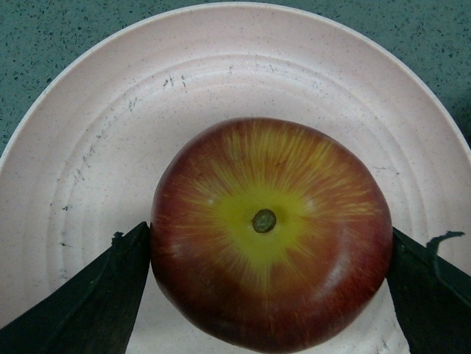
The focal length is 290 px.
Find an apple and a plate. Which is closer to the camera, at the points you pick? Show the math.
Apple: pixel (272, 228), depth ≈ 8.2 cm
Plate: pixel (87, 155), depth ≈ 15.0 cm
Compare the depths: 8.2 < 15.0
Closer: apple
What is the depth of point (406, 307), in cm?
8.4
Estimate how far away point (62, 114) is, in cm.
14.2
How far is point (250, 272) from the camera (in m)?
0.08
